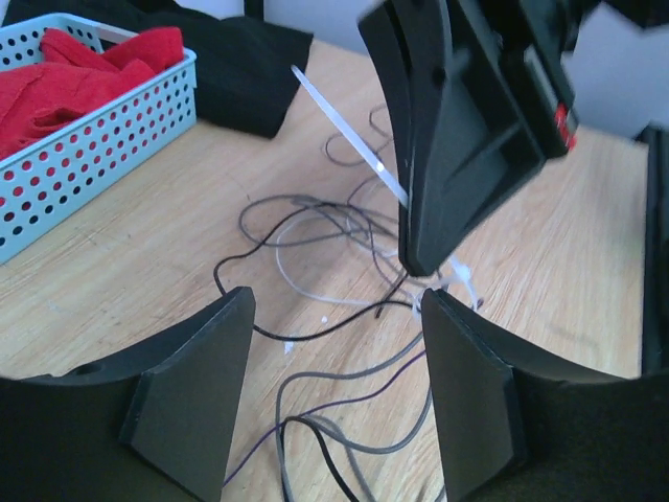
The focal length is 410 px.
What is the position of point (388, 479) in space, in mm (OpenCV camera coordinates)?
(33, 142, 254)

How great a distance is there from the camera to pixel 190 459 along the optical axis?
88 mm

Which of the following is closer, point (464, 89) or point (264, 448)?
point (464, 89)

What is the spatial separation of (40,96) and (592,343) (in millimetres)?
564

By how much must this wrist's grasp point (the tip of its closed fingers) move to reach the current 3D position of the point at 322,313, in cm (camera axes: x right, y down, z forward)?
(-0.4, 3.2, 18.4)

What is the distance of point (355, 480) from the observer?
25.1 centimetres

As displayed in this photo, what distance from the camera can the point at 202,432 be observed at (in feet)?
0.310

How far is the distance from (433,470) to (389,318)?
11.6 centimetres

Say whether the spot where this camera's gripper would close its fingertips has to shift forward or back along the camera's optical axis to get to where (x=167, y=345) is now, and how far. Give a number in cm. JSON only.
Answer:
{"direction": "back", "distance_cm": 6.0}

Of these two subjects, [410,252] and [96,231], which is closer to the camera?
[410,252]

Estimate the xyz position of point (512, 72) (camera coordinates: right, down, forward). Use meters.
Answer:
(0.075, -0.075, 0.170)

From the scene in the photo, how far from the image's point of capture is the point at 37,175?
1.068 feet

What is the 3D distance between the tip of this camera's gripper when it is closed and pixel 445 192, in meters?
0.075

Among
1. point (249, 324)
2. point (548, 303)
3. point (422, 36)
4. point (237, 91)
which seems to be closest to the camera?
point (249, 324)

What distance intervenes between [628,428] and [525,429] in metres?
0.020

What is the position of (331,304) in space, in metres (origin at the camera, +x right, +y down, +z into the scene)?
(-0.002, 0.044, 0.340)

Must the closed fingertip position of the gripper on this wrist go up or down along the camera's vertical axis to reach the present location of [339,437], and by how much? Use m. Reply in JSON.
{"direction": "down", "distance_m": 0.103}

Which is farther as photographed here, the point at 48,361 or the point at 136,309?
the point at 136,309

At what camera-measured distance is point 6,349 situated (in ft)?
0.937

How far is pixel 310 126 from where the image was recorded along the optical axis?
52.7 centimetres

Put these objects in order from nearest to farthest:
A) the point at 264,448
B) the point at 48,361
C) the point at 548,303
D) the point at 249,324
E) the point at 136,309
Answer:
1. the point at 249,324
2. the point at 264,448
3. the point at 48,361
4. the point at 136,309
5. the point at 548,303

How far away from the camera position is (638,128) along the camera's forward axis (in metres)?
0.635

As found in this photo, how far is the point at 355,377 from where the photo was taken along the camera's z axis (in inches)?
11.74

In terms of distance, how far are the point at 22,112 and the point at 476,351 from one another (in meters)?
0.474

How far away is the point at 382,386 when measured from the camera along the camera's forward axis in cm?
29.5

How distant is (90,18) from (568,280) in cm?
62.4

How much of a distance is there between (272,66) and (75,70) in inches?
10.34
